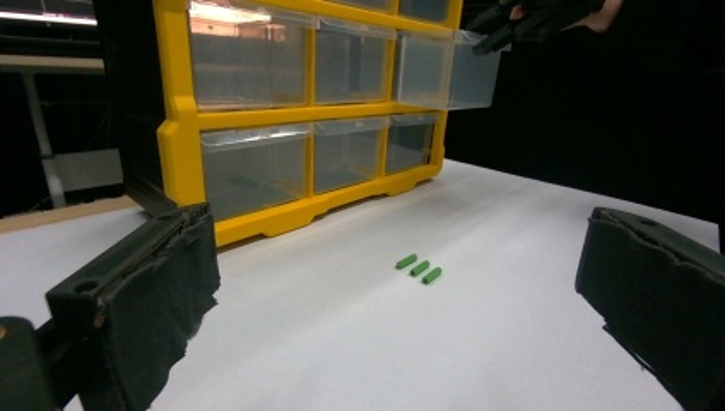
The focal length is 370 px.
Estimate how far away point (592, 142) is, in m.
0.96
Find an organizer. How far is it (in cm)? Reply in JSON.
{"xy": [282, 132], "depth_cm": 34.1}
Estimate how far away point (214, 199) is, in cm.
32.3
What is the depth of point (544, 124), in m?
1.03
